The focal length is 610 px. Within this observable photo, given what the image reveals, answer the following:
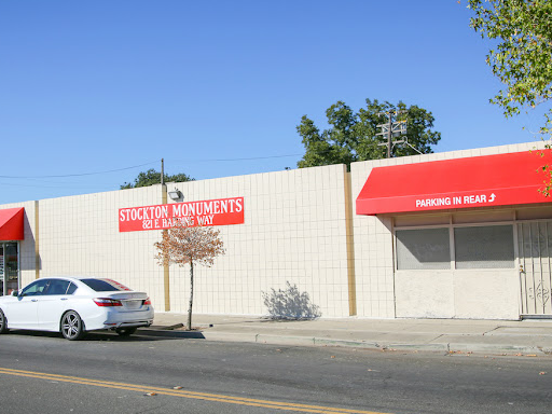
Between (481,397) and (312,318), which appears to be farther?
(312,318)

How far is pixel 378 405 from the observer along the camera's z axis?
7.41 m

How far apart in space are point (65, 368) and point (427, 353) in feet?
21.7

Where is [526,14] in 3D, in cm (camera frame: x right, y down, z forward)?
(464, -357, 1154)

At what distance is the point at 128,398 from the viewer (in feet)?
26.2

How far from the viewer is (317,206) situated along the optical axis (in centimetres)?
1732

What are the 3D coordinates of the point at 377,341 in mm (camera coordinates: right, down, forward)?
(2078, 2747, 12659)

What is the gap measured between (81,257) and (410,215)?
13153 mm

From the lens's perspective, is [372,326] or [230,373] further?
[372,326]

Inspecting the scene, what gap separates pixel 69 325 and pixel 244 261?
6.03 m

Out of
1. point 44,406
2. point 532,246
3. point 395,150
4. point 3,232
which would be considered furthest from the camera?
point 395,150

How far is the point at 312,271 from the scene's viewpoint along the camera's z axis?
17.4 meters

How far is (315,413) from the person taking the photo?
7.13m

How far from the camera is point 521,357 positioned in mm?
11025

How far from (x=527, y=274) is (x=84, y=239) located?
51.3 feet

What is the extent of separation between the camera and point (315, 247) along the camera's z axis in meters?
17.3

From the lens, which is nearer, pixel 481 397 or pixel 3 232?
pixel 481 397

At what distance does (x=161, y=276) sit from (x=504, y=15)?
44.3 feet

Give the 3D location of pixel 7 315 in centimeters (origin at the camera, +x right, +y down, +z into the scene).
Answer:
(-693, 279, 1552)

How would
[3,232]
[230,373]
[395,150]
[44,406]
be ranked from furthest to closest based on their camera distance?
[395,150], [3,232], [230,373], [44,406]

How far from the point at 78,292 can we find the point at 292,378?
715 cm

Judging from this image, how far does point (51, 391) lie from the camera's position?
8.41 metres

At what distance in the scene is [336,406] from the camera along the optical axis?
7410 mm
